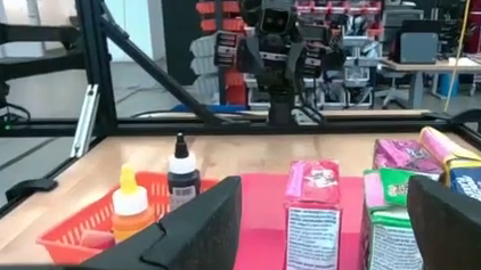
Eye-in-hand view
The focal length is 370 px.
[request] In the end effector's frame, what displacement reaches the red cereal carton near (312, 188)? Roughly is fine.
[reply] right: 0.01 meters, down: 0.08 meters, forward: 0.14 meters
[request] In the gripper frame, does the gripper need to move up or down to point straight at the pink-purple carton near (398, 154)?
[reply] down
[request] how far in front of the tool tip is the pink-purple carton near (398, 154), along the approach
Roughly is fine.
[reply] 0.21 meters
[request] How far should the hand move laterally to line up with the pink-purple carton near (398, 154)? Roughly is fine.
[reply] right: 0.09 meters
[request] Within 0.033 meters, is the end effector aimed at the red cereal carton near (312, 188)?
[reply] nope
